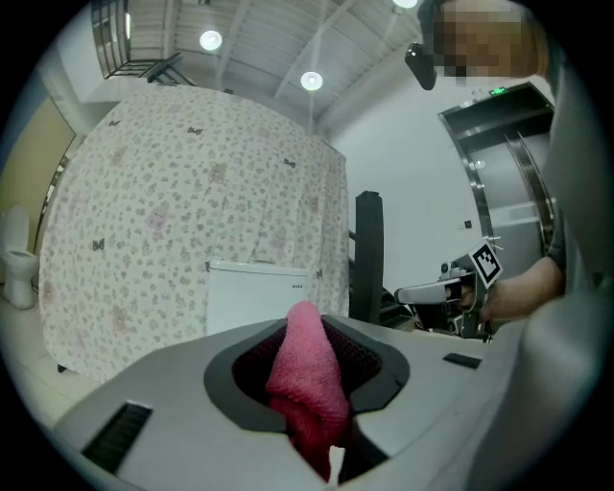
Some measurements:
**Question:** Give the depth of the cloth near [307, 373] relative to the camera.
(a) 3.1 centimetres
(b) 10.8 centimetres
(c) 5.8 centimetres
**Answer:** (c)

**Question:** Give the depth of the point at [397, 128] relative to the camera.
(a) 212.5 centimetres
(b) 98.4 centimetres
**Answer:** (a)

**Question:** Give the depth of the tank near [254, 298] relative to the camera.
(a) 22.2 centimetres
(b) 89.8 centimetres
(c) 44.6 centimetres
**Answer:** (c)

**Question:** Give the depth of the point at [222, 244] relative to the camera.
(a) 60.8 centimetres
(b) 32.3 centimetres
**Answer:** (a)

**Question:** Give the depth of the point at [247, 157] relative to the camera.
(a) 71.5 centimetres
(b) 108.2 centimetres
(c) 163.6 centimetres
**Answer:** (a)

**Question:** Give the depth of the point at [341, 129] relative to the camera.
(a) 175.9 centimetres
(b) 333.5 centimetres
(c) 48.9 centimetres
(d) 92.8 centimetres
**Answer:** (b)

